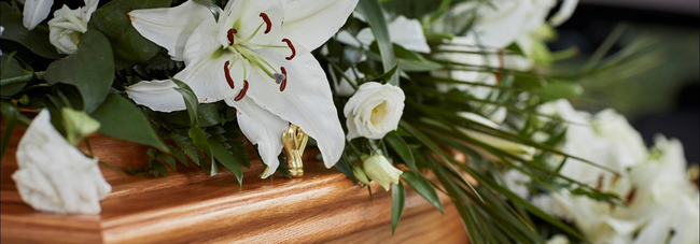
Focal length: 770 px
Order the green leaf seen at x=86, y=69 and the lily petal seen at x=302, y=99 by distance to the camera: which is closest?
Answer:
the green leaf
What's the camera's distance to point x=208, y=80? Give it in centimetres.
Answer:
53.8 cm
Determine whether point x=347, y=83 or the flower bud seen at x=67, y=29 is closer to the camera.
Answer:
the flower bud seen at x=67, y=29
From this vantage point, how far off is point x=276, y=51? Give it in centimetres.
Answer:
56.3 cm
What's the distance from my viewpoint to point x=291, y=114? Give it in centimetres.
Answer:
56.2 cm
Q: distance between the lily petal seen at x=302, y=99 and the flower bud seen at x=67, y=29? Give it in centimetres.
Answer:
17.3 cm
